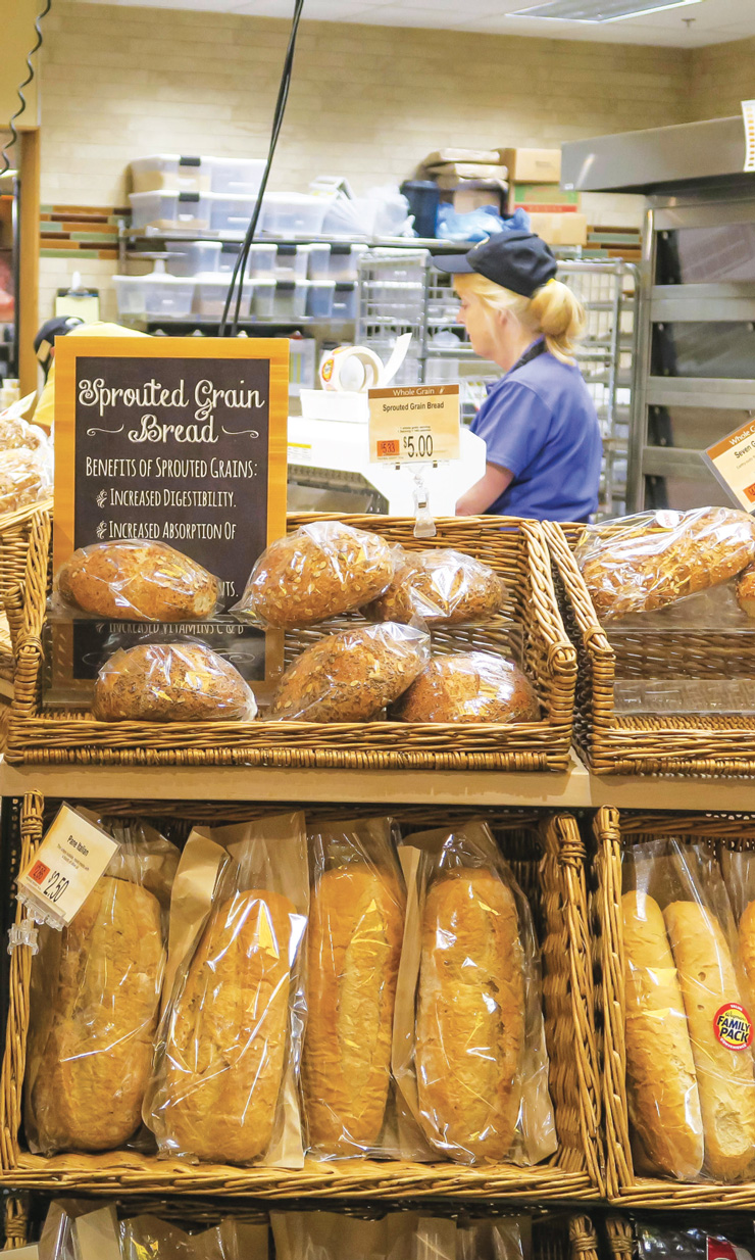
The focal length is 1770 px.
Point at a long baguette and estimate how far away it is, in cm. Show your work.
Pixel: (657, 1044)
Edge pixels: (637, 892), (680, 1177)
Size in pixels = √((680 - 637)² + (1177 - 892)²) = 288 px
Real size ≈ 29.6 cm
Distance from the camera = focal length × real size / size in pixels = 1770 × 29.6 / 288 = 181.9 cm
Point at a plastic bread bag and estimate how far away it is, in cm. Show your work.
Pixel: (237, 1005)
Edge pixels: (216, 1161), (262, 818)
Size in pixels = √((262 - 216)² + (1161 - 818)²) = 346 px
Real size ≈ 36.1 cm
Distance from the camera = focal length × real size / size in pixels = 1770 × 36.1 / 346 = 184.7 cm
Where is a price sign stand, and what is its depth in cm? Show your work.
Pixel: (415, 436)
Edge pixels: (411, 386), (423, 537)
Size in pixels = √((423 - 411)² + (537 - 386)²) = 151 px
Real size ≈ 17.6 cm
Distance from the camera = focal length × real size / size in pixels = 1770 × 17.6 / 151 = 206.3 cm
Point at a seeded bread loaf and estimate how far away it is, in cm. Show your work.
Pixel: (469, 1014)
Edge pixels: (469, 871), (469, 1161)
Size in pixels = 1161 - 871 = 290 px
Real size ≈ 30.3 cm
Distance from the camera = focal length × real size / size in pixels = 1770 × 30.3 / 290 = 184.9 cm
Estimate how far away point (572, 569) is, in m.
1.982
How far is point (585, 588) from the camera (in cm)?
192.8
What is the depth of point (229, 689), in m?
1.832
